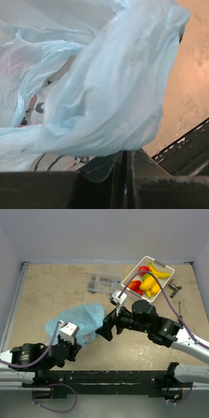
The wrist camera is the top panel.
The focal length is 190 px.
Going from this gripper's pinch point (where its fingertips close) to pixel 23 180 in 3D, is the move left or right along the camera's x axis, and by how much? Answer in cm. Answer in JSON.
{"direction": "left", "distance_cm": 3.2}

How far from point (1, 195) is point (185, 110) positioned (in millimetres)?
355

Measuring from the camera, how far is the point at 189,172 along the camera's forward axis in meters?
0.311

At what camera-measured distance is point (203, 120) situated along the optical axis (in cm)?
34.1

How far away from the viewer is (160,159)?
0.316 m

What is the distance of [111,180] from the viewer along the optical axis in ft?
0.224

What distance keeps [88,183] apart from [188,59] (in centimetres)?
38.7

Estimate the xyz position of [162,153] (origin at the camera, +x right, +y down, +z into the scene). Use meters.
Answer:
(0.103, 0.086, 0.319)

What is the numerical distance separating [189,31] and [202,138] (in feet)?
0.757

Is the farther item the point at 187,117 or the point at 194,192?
the point at 187,117

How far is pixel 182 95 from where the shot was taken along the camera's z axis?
349 millimetres

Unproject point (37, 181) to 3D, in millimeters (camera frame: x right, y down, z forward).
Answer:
(-11, 13, 34)

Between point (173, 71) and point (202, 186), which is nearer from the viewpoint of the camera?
point (202, 186)

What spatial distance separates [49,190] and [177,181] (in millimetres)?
22

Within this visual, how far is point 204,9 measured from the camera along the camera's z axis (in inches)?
15.68

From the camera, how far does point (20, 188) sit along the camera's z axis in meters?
0.034

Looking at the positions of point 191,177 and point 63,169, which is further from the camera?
point 63,169

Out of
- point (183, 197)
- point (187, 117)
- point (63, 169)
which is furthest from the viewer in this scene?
point (187, 117)

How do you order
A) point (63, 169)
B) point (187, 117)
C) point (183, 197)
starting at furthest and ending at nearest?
point (187, 117)
point (63, 169)
point (183, 197)

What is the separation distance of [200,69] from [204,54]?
3.9 cm

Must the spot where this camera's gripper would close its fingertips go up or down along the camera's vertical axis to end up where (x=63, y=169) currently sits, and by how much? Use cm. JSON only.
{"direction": "down", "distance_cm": 7.5}

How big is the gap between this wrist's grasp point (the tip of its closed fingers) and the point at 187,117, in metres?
0.239

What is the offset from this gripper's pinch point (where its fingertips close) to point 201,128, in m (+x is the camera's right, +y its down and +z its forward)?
(0.168, 0.021, 0.186)

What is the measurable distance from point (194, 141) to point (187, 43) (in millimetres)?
206

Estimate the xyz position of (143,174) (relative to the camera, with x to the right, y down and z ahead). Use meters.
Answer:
(0.015, 0.027, 0.071)

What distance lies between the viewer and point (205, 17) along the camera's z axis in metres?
0.393

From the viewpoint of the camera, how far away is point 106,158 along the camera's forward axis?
0.300 feet
